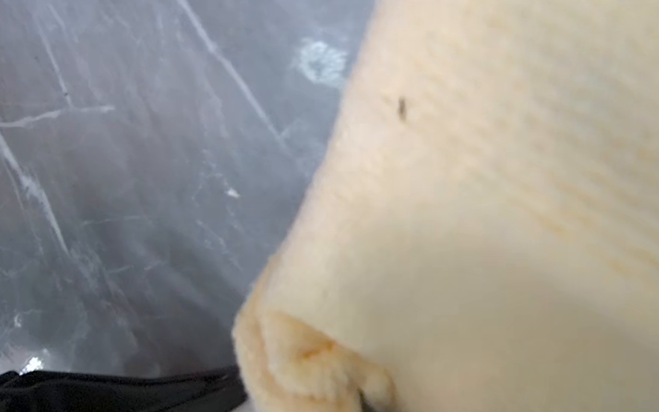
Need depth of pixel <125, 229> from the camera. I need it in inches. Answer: 6.3 inches
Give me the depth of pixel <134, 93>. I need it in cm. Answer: 14.0 centimeters
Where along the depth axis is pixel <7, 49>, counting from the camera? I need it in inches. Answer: 6.5 inches
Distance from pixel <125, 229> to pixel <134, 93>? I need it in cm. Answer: 4.3 centimeters
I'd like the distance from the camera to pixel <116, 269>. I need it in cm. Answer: 17.1 centimeters
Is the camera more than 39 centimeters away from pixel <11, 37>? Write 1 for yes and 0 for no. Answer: 0
